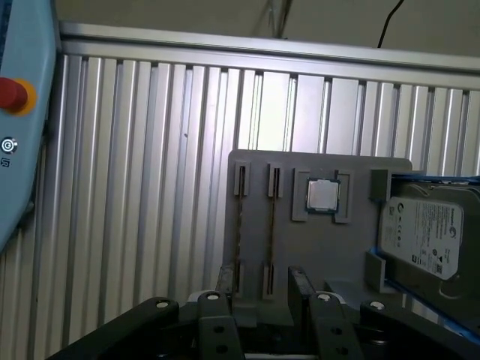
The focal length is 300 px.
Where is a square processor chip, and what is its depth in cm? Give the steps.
Location: (322, 196)
Opposite edges: (321, 212), (324, 179)
Span in the image = √((324 - 321)² + (212 - 179)²) = 33 px
Actual span ≈ 3.5 cm
Distance = focal length × actual span / span in the image = 300 × 3.5 / 33 = 31.8 cm
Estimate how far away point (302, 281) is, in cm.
13.0
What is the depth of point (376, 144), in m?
0.333
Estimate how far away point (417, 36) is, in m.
0.333
